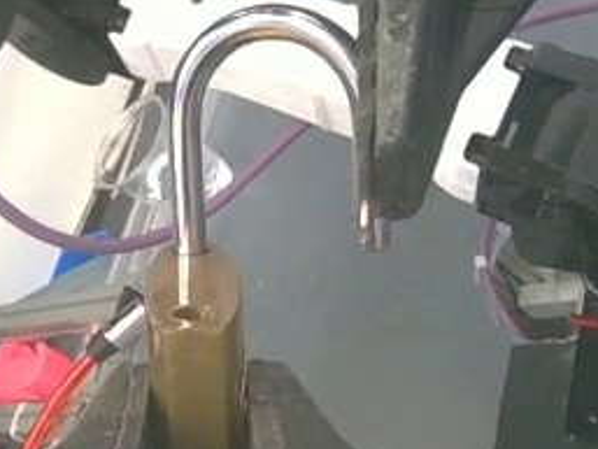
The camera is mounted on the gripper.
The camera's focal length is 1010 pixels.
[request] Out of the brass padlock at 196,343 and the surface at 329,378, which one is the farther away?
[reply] The surface at 329,378 is further away.
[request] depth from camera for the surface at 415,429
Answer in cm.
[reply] It's roughly 60.0 cm from the lens.
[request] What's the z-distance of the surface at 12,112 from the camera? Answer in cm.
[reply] The camera is 208.6 cm from the surface at 12,112.
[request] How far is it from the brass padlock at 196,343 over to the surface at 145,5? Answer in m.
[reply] Looks like 0.388 m.
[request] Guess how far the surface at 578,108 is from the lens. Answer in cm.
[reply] Approximately 45.2 cm.
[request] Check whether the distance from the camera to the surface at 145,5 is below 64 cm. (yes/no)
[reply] Yes
